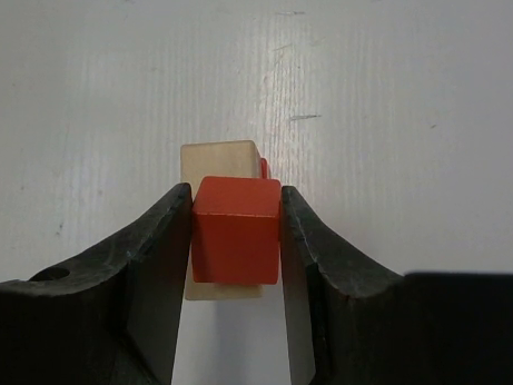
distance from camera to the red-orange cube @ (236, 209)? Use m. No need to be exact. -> About 0.14 m
